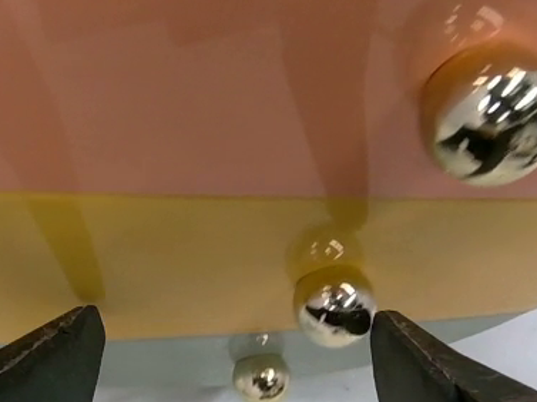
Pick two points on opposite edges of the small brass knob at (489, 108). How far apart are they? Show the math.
True span ≈ 2.5 cm
Edges: (461, 52), (523, 176)
Span in the image = √((523 − 461)² + (176 − 52)²) = 139 px
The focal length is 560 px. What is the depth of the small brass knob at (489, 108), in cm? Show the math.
Depth = focal length × true span ÷ span in the image = 560 × 2.5 ÷ 139 = 10.1 cm
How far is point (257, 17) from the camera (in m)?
0.09
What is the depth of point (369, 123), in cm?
10.9
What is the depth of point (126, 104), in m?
0.10
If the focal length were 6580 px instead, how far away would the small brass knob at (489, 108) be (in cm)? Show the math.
Depth = focal length × true span ÷ span in the image = 6580 × 2.5 ÷ 139 = 118.3 cm
